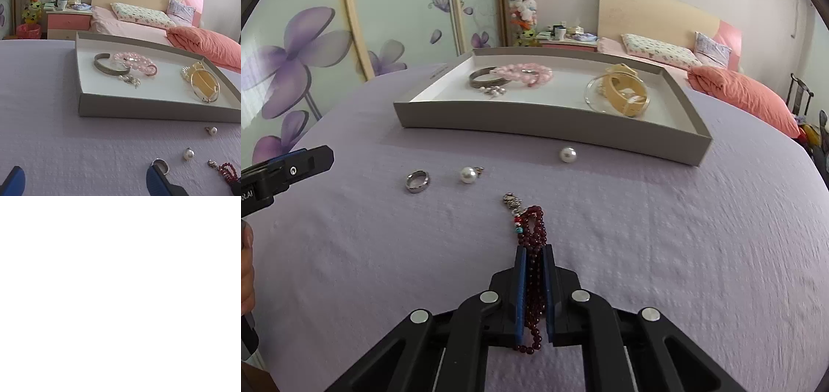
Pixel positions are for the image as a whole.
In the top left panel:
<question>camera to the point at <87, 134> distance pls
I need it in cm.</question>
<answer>about 20.1 centimetres</answer>
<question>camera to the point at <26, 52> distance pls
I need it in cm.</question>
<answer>about 31.6 centimetres</answer>
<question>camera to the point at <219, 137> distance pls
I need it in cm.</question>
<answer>about 26.0 centimetres</answer>
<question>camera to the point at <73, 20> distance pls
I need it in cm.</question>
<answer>about 176.0 centimetres</answer>
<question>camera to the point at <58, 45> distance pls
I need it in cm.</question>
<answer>about 36.6 centimetres</answer>
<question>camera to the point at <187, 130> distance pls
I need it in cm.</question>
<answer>about 25.2 centimetres</answer>
